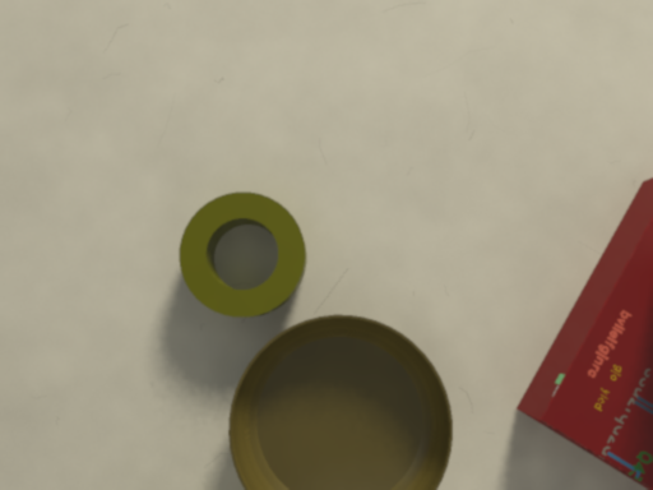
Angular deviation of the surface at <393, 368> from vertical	88 degrees
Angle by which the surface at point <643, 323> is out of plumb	90 degrees
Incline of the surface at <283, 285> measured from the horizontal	0 degrees
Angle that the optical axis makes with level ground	83 degrees
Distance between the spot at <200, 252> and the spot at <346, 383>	88 mm
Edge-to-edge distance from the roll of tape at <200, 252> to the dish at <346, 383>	11 mm
